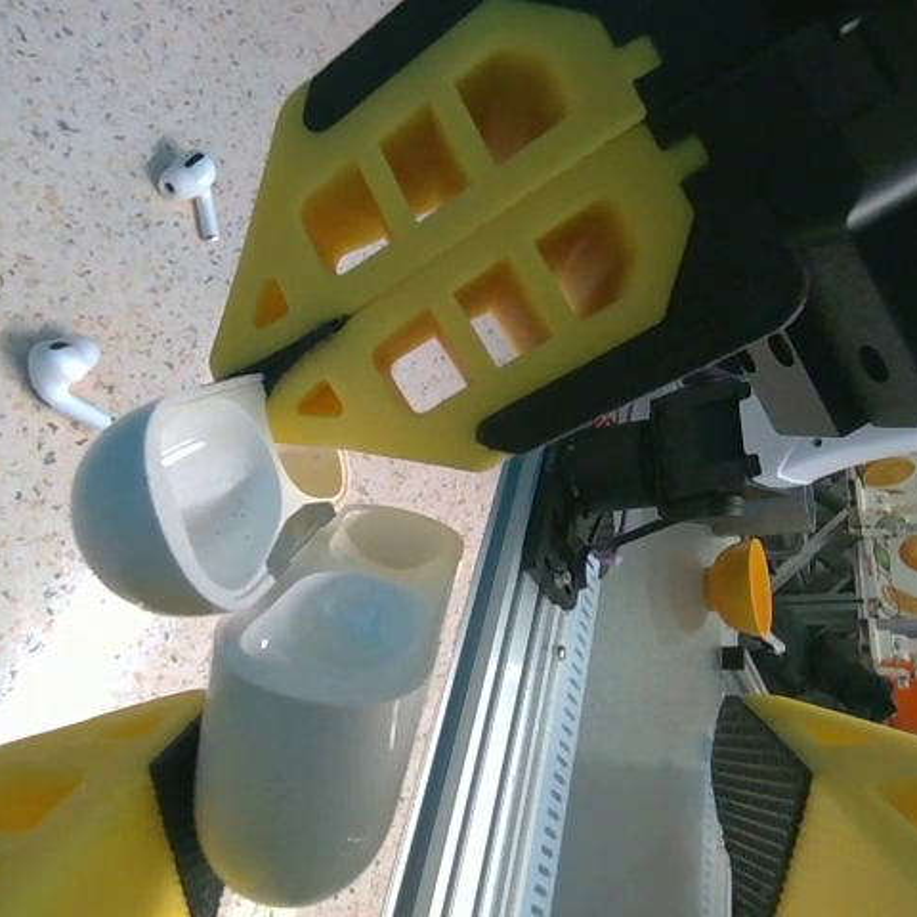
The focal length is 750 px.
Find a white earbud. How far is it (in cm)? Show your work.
Position in the image: (60, 362)
Edges: (59, 339), (74, 418)
Size in pixels = √((74 − 59)² + (418 − 339)²) = 80 px
Actual size ≈ 2.4 cm
Distance = focal length × actual size ÷ size in pixels = 750 × 2.4 ÷ 80 = 22.5 cm
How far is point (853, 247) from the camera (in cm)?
9.5
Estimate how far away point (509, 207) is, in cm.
8.2
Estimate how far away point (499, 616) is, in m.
0.446
